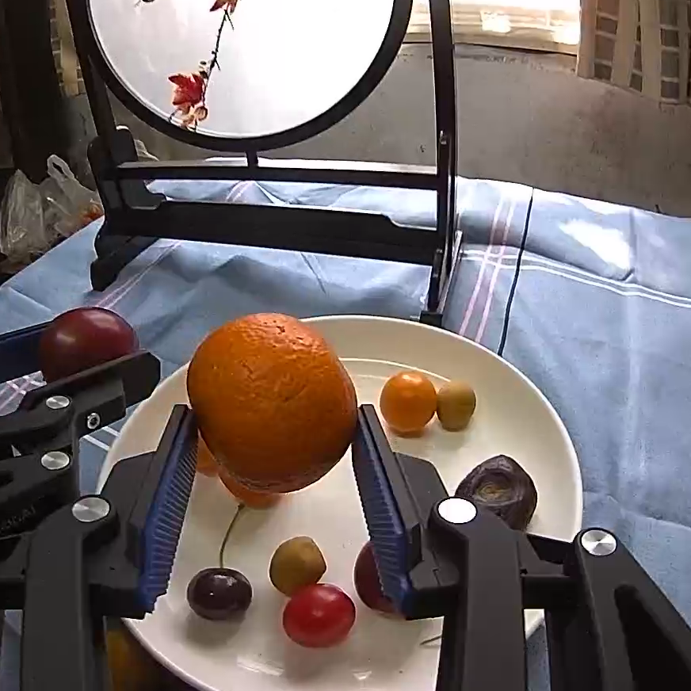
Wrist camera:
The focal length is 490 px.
(1) In terms of the image's left and right, which way does the white plate located at (380,672) go to reach the large orange located at (270,390)?
A) left B) right
Solution: A) left
(2) Does moving the large orange located at (270,390) to where the white plate located at (380,672) is mean moving it farther from the camera or closer to the camera?
A) farther B) closer
Solution: A) farther
(3) Would getting the cherry tomato located at (318,615) to the large orange located at (270,390) involve moving it closer to the camera or farther from the camera?
A) farther B) closer
Solution: B) closer
(4) Picture-wise, is the cherry tomato located at (318,615) up or down from the large orange located at (270,390)?
A) up B) down
Solution: B) down
(5) Compared with 2 cm, is the large orange located at (270,390) narrower?
A) No B) Yes
Solution: A) No
(6) To get to the large orange located at (270,390), does the white plate located at (380,672) need to travel up or down in the frame?
A) down B) up
Solution: B) up
